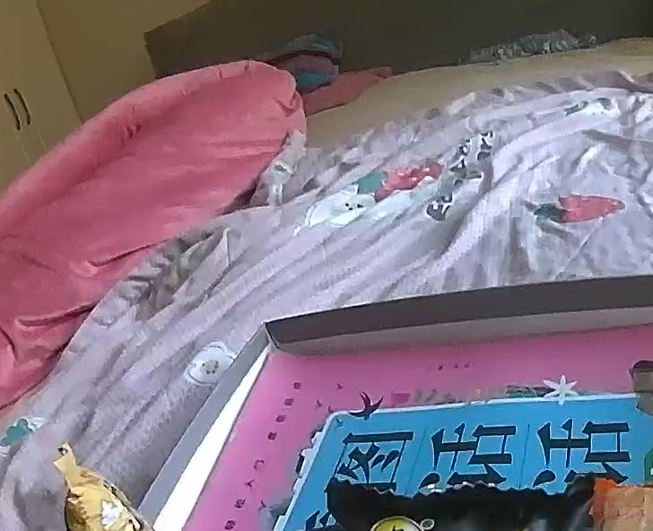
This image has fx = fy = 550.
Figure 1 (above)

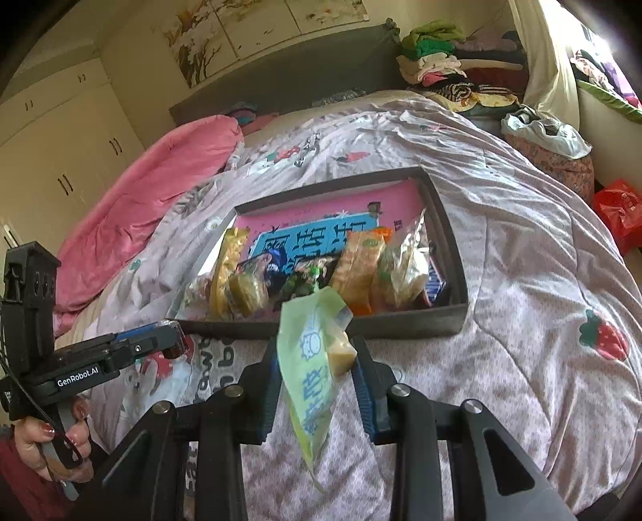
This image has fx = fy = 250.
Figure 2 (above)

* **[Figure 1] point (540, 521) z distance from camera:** 0.088 m
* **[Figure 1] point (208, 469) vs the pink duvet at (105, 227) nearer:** Point (208, 469)
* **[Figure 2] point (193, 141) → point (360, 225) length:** 0.885 m
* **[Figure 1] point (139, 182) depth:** 0.819 m
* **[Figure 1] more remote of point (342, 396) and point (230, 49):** Point (230, 49)
